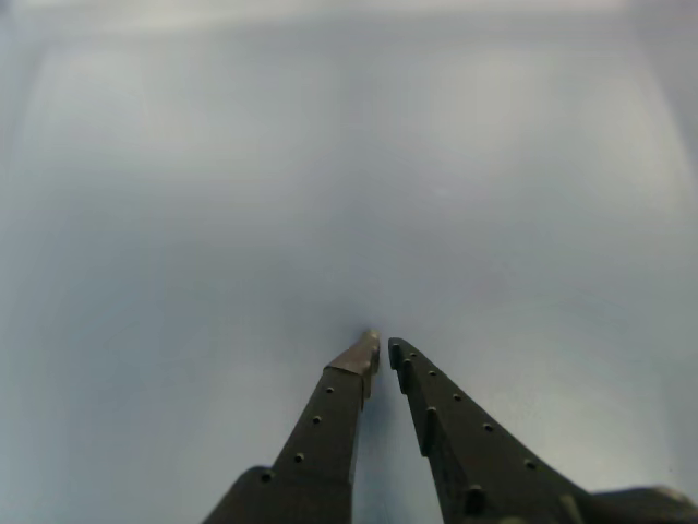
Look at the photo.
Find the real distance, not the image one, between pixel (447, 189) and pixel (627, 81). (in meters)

0.135 m

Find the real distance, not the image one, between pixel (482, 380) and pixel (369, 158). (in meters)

0.130 m

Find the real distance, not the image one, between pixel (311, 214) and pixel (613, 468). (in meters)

0.186 m

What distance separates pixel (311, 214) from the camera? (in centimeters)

15.2 cm

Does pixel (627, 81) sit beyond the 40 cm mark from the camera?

no

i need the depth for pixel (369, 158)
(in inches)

6.2 in

